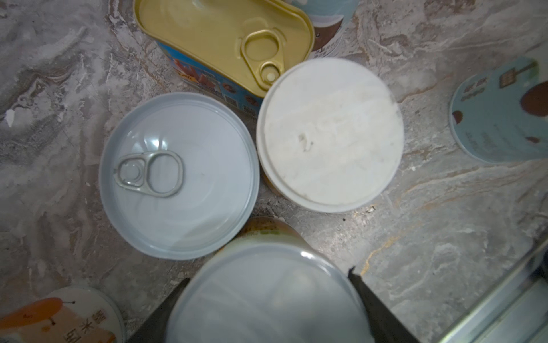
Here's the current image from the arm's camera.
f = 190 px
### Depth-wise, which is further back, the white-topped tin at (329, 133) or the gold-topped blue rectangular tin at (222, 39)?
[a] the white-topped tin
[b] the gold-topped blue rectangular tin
[b] the gold-topped blue rectangular tin

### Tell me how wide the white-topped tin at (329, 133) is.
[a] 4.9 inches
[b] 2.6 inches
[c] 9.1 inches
[b] 2.6 inches

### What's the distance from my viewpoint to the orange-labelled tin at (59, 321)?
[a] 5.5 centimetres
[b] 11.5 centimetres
[b] 11.5 centimetres

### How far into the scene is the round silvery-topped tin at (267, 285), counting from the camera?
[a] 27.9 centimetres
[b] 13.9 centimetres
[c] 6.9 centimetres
[c] 6.9 centimetres

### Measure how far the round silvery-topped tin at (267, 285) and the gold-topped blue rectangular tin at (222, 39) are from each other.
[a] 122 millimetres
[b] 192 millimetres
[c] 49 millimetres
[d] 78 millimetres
[a] 122 millimetres

